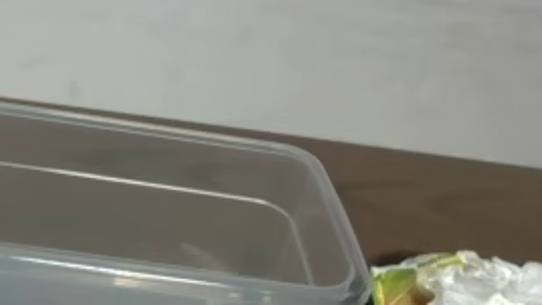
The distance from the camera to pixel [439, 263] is 412 millimeters.
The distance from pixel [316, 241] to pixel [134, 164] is 108 millimeters.
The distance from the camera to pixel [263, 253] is 370 millimeters.
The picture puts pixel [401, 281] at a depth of 394 millimeters.
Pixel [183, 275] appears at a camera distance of 234 millimeters.
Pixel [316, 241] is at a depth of 301 millimeters.
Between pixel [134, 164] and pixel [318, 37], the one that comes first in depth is pixel [134, 164].
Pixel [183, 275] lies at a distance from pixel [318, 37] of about 407 millimeters.
